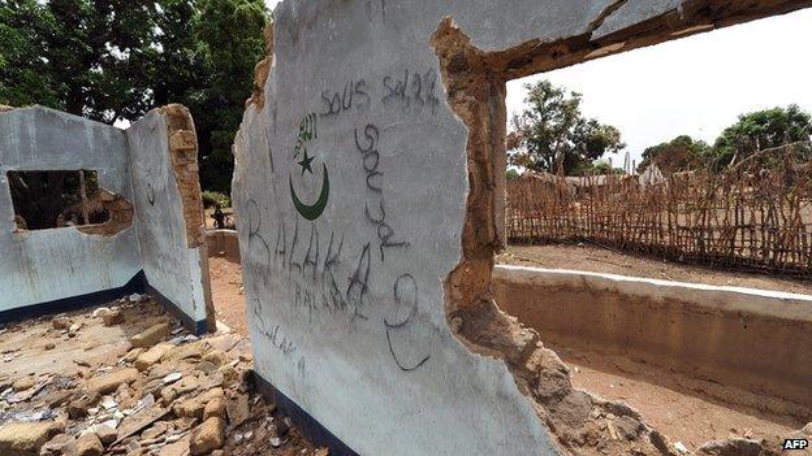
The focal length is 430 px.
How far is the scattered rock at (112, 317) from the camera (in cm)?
643.8
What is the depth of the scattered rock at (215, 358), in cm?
469.9
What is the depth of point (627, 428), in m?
1.661
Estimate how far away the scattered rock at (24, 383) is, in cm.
463.3
